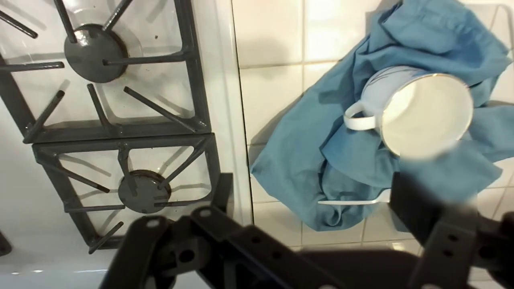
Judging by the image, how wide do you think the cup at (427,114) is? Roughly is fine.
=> The real width of the cup at (427,114) is roughly 11 centimeters.
